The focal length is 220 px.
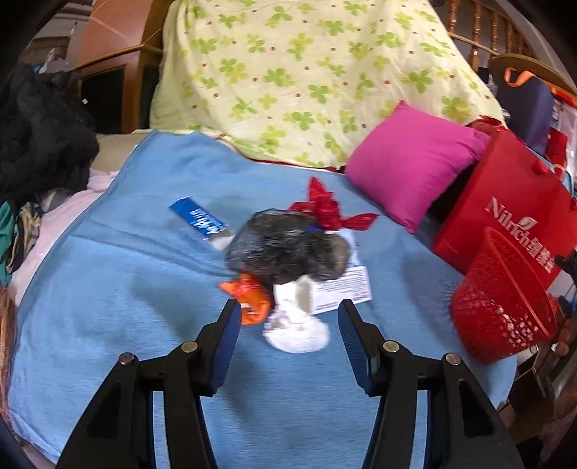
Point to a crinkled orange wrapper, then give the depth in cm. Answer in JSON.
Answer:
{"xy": [251, 296], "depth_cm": 22.9}

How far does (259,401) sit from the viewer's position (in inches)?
6.35

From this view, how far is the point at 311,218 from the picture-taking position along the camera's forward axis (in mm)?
248

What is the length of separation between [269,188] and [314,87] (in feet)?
2.11

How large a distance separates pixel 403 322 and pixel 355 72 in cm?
97.1

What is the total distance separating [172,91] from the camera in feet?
2.29

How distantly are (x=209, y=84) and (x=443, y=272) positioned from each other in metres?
0.96

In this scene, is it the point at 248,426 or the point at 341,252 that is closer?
the point at 248,426

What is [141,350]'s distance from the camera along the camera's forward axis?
6.59 inches

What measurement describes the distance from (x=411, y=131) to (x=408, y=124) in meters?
0.04

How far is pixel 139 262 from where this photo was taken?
25.3 centimetres

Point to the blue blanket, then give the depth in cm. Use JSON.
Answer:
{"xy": [126, 289], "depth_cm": 21.6}

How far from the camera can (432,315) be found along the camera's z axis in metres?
0.28

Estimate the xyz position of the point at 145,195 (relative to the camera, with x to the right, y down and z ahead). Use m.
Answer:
(-0.304, -0.110, 0.393)

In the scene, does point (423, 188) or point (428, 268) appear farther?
point (423, 188)

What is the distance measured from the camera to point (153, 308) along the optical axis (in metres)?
0.21

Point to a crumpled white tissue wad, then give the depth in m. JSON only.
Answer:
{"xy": [298, 330], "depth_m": 0.189}

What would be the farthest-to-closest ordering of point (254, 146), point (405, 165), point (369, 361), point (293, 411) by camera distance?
point (254, 146)
point (405, 165)
point (293, 411)
point (369, 361)

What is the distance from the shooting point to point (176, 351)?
69 millimetres

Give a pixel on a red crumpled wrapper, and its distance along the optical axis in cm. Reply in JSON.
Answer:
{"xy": [326, 209], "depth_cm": 28.3}

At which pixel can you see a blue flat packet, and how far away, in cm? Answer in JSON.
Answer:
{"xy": [198, 218], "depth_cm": 28.6}

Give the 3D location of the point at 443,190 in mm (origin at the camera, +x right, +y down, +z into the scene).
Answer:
(385, -141, 435)

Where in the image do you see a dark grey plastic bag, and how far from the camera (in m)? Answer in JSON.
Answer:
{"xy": [289, 251], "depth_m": 0.214}
